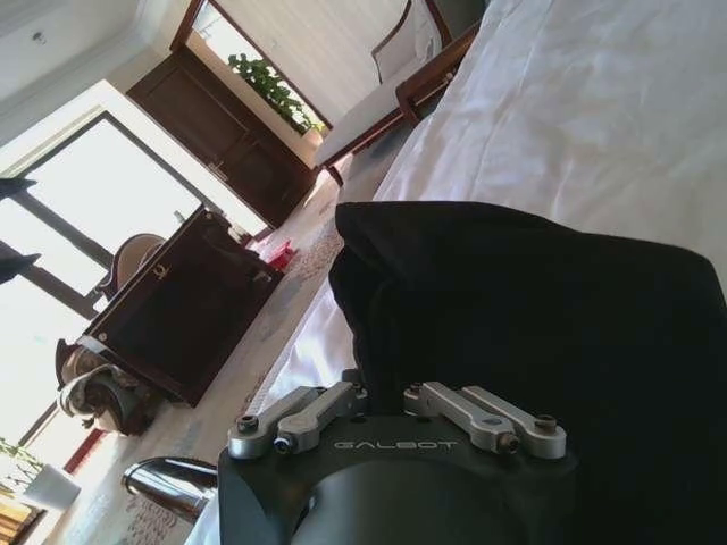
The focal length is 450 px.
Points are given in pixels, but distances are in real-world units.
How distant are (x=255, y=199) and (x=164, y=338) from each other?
2.383 meters

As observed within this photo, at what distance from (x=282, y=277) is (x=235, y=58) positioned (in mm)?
2953

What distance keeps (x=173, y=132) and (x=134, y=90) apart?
1.726 feet

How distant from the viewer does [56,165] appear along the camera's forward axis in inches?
177.12

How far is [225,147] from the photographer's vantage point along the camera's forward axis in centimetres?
489.6

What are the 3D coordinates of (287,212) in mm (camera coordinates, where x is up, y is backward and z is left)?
(728, -5196, 828)

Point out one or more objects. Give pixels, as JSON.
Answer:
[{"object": "black T-shirt", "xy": [523, 308]}]

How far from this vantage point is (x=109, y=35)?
4.384 metres

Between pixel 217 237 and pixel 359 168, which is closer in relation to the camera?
pixel 217 237

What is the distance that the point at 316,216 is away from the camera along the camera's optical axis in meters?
4.094

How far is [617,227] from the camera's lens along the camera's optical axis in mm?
328

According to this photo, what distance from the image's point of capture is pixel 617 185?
0.363 meters

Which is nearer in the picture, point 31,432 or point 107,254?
point 31,432

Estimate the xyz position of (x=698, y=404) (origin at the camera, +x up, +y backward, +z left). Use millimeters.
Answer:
(-54, -183, -140)

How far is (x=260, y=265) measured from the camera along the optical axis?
3528 millimetres

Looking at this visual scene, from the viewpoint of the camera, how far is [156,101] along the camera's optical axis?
4564mm

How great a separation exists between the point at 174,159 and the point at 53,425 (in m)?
2.874

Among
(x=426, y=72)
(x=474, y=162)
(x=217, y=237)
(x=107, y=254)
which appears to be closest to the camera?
(x=474, y=162)
